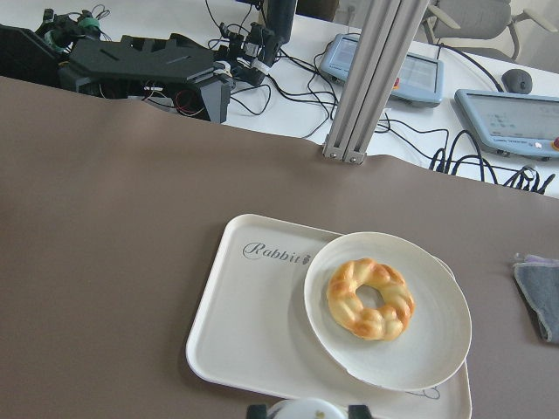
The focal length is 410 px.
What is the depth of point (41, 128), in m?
0.602
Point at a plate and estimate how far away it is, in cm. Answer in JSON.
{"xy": [425, 355], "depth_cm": 45.9}
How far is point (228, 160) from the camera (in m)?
0.619
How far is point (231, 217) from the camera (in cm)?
55.1
